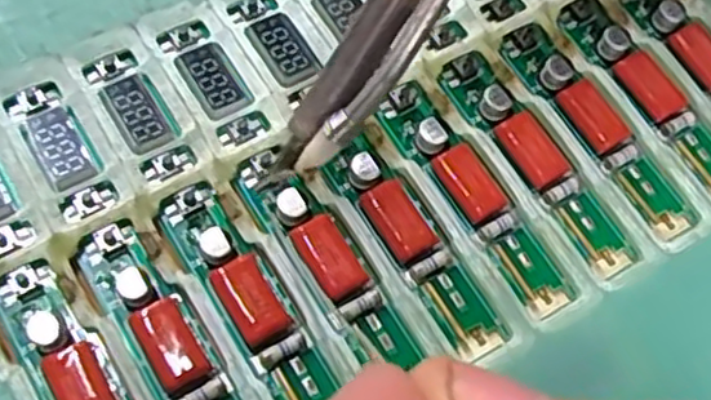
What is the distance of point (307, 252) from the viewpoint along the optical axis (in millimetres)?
159

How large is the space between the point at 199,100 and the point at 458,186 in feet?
0.184

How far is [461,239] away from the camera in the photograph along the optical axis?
0.540 ft

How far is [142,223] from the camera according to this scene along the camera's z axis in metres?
0.159

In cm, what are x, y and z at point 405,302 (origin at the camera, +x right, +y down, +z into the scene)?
(1.0, 1.9, 15.8)

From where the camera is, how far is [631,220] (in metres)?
0.171

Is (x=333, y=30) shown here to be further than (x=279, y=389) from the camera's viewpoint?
Yes

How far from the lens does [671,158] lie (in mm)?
179

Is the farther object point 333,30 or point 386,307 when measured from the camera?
point 333,30

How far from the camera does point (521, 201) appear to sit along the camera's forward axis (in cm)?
17.0

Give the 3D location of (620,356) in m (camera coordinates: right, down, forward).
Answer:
(0.049, 0.029, 0.155)

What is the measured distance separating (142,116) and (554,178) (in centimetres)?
8.5

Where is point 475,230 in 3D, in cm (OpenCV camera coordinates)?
(2.4, 0.6, 16.8)

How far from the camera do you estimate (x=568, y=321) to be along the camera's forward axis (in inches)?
6.23

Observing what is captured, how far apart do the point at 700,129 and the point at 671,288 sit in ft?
0.136

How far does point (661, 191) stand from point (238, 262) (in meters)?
0.091

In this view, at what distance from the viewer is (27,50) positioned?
17.0 cm

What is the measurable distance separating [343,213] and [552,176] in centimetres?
4.5

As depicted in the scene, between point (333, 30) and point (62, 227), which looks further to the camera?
point (333, 30)

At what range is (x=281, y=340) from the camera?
0.152 meters

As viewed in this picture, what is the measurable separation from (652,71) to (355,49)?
0.235 ft
